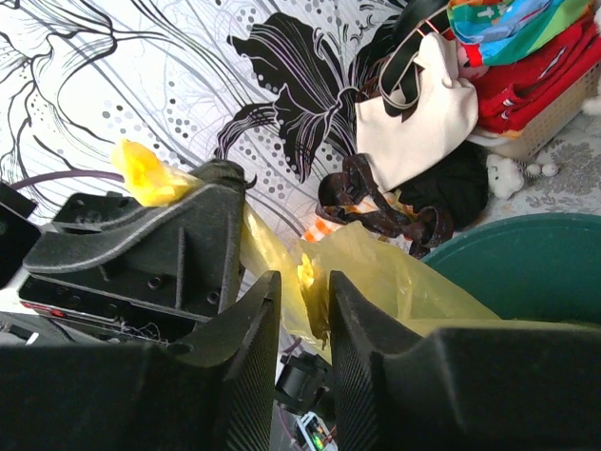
**Question:** Check if the point at (257, 127) is closer to camera than the point at (453, 54).
**Answer:** no

**Question:** Check if the point at (546, 63) is closer to camera than the point at (376, 171).
**Answer:** yes

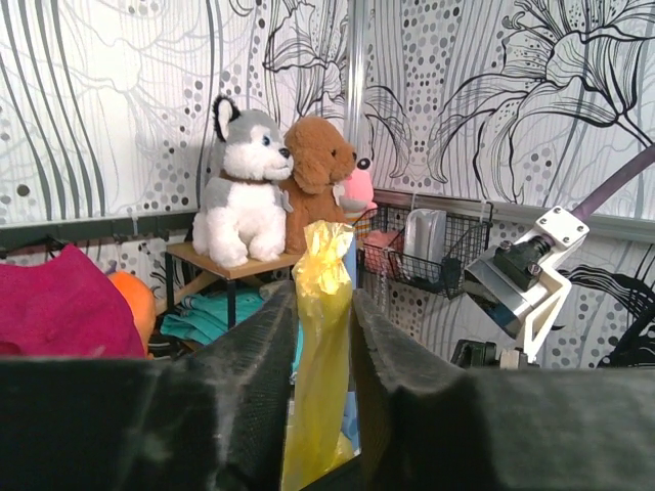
**Question:** Check if the point at (252, 51) is closer to camera than the point at (395, 143).
**Answer:** yes

**Question:** Check if the point at (558, 359) is closer to camera than the point at (392, 166).
**Answer:** yes

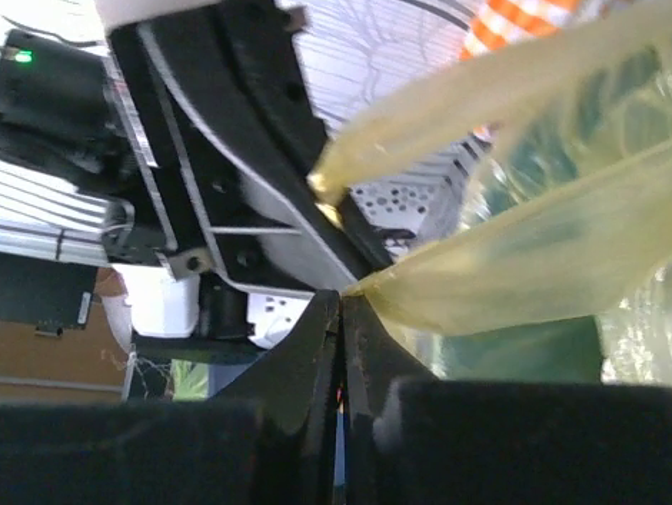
**Question:** Check if the point at (240, 43) is closer to camera than the point at (16, 9).
**Answer:** yes

**Question:** Check if the point at (72, 311) is closer to camera than the point at (382, 338).
**Answer:** no

